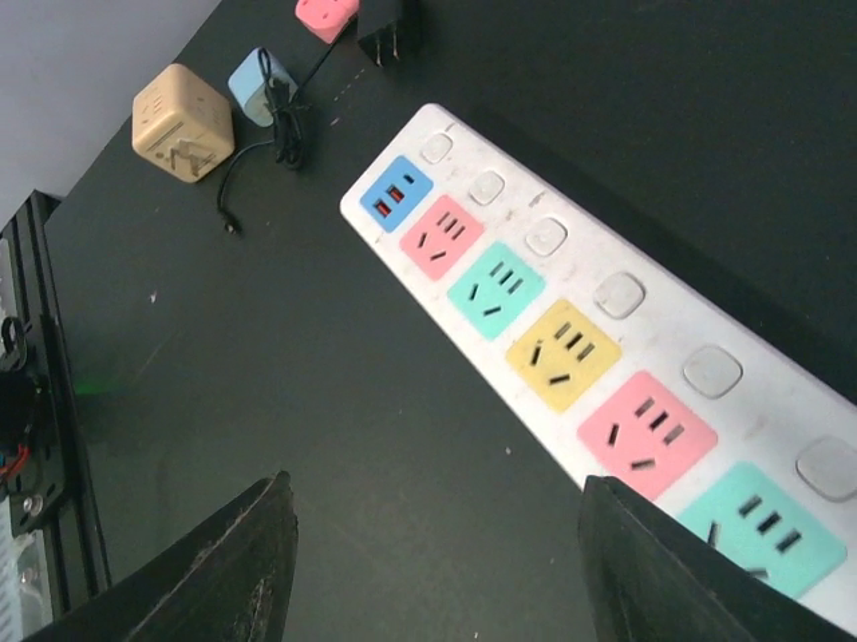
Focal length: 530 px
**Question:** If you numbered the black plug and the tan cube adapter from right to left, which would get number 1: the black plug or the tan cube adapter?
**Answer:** the black plug

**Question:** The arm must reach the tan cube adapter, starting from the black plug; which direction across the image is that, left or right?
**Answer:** left

